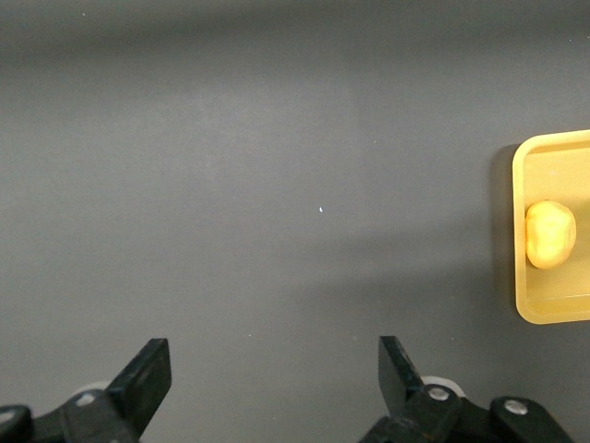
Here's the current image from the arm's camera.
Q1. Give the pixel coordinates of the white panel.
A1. not in the image

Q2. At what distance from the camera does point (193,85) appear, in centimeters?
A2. about 49.3 cm

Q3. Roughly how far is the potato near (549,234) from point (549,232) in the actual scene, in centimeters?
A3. about 0.4 cm

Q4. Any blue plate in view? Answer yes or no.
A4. no

